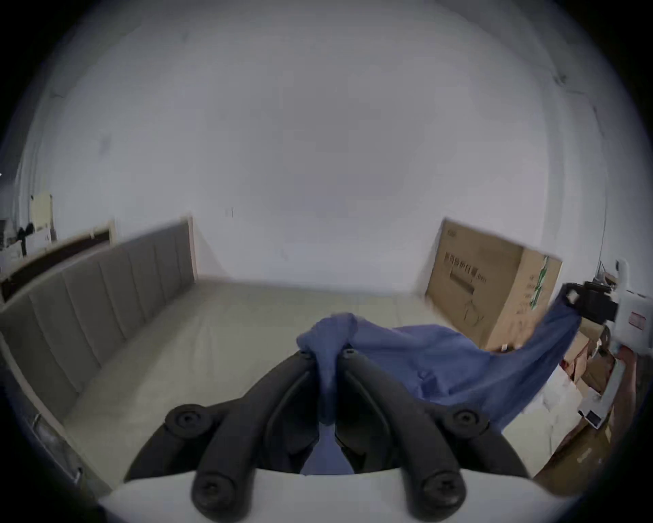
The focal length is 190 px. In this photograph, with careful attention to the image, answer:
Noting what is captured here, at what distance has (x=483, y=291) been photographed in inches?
27.41

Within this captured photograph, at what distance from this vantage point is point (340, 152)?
912mm

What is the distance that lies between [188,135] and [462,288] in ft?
5.842

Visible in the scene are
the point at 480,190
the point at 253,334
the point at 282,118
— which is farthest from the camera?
the point at 480,190

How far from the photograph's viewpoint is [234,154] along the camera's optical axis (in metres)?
0.877

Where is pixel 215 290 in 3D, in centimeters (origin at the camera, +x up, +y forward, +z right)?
(-15.7, 95.8, -61.6)

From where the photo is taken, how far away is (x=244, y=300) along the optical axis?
91.0 centimetres

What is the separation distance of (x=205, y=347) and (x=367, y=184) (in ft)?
3.464

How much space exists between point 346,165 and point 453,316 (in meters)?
0.997

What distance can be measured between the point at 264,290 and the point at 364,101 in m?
1.194

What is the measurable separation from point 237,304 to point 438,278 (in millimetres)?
1158

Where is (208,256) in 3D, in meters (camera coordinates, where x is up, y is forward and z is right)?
(0.036, 1.054, -0.730)

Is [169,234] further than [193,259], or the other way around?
[193,259]

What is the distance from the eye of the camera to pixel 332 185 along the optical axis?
0.969 m

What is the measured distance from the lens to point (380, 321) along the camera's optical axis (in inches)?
33.72

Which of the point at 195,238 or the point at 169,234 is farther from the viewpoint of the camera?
the point at 195,238

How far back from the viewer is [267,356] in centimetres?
58.9

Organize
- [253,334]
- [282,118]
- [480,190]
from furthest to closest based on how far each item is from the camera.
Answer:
[480,190] → [282,118] → [253,334]

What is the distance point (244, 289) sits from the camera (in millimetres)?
1015

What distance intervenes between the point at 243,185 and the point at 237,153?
0.618ft

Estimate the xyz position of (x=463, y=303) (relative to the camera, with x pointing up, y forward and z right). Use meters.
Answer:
(-0.214, 0.824, 0.703)

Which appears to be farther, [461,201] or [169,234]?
[461,201]

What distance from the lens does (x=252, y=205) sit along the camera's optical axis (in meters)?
0.980
